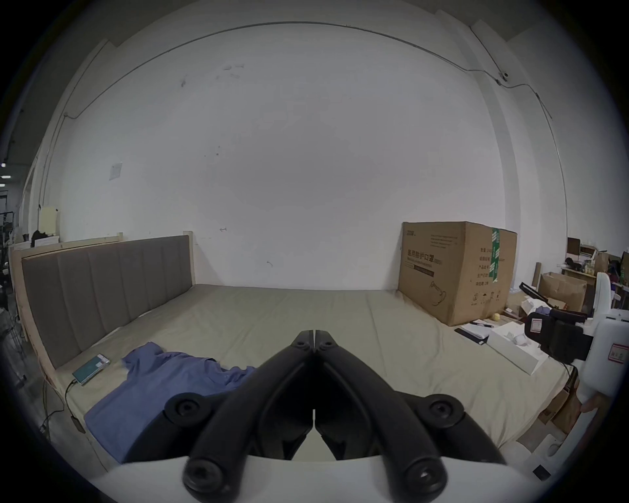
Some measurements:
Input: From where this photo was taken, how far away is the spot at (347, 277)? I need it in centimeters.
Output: The spot at (347, 277) sits about 124.2 cm away.
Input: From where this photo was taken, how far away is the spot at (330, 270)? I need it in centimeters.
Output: The spot at (330, 270) sits about 123.1 cm away.
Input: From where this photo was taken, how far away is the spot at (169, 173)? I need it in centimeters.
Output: The spot at (169, 173) sits about 108.4 cm away.
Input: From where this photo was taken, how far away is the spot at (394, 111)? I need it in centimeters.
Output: The spot at (394, 111) sits about 108.4 cm away.
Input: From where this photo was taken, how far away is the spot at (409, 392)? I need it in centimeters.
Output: The spot at (409, 392) sits about 35.7 cm away.
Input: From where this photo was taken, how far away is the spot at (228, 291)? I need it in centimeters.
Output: The spot at (228, 291) sits about 107.6 cm away.
